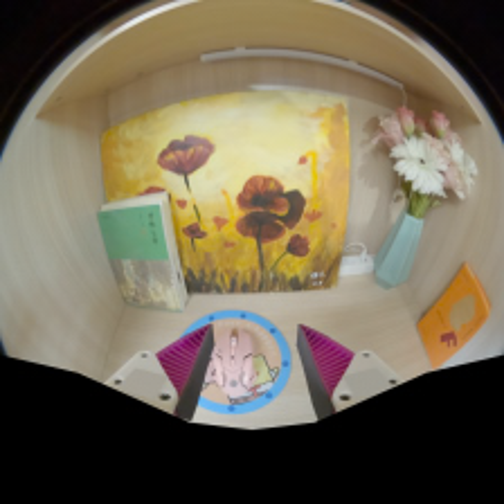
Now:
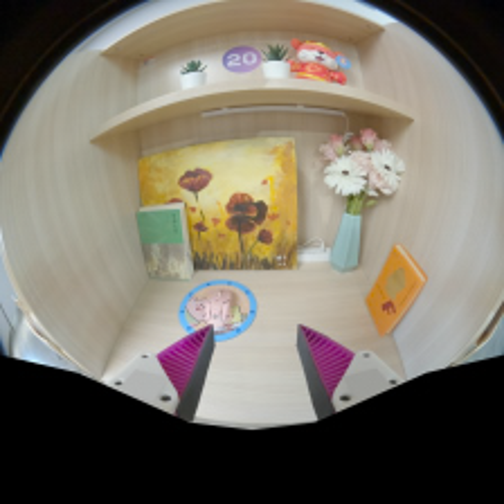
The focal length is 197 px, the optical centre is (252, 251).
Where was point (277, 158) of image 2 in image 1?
[323, 125]
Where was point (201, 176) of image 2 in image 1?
[195, 148]
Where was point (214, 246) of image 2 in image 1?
[218, 260]
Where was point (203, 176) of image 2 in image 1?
[199, 148]
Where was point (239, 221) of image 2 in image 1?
[259, 222]
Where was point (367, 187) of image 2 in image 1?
[439, 186]
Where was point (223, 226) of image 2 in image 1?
[233, 229]
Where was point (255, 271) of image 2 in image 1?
[279, 293]
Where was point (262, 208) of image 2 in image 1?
[296, 201]
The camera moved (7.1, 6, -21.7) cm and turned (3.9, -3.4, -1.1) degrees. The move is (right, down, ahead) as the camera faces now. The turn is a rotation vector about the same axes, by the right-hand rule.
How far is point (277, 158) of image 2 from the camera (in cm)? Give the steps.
In image 1: (323, 125)
Lens distortion: too large to triangulate
Depth by eye ≈ 48.8 cm
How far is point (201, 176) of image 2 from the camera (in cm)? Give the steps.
In image 1: (195, 148)
Lens distortion: too large to triangulate
Depth by eye ≈ 52.7 cm
